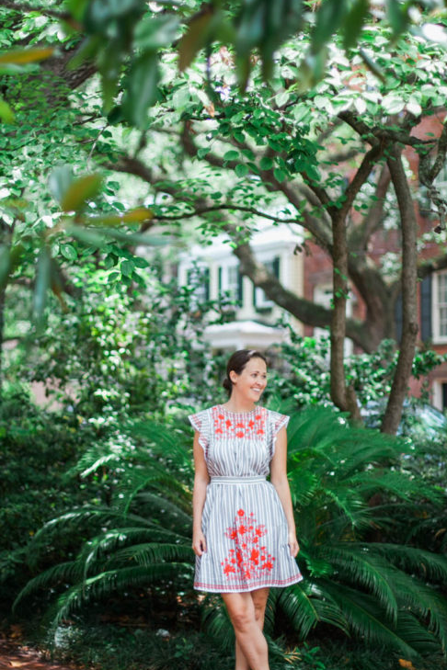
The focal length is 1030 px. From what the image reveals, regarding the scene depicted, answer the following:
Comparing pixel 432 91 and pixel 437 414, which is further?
pixel 437 414

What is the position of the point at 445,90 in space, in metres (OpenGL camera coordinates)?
(1.28, 1.41, -5.94)

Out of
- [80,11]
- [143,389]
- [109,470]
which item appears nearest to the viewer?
[80,11]

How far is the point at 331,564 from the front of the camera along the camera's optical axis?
684 centimetres

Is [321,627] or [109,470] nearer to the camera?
[321,627]

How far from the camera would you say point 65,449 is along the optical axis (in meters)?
8.90

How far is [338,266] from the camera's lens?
8704 millimetres

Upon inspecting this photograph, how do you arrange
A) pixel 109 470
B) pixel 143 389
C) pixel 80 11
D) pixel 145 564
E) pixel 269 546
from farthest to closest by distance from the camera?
pixel 143 389, pixel 109 470, pixel 145 564, pixel 269 546, pixel 80 11

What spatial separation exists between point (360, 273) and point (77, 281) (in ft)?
31.9

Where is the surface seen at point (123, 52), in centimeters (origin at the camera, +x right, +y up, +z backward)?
(-20, 57, -204)

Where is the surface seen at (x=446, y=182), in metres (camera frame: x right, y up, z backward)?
(6.16, 4.23, -28.56)

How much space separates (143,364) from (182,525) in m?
3.33

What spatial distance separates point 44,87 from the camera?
7.01m

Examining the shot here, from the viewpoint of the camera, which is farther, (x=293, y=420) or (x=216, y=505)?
(x=293, y=420)

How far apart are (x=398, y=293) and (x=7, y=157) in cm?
1885

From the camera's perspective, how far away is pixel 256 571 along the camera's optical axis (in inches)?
220

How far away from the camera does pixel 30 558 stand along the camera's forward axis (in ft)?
23.7

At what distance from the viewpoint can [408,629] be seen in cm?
660

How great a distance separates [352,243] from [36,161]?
46.7ft

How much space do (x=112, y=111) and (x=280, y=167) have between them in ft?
7.20

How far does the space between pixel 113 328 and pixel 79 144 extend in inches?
151

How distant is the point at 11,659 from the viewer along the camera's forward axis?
669 cm

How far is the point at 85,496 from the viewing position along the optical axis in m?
8.50
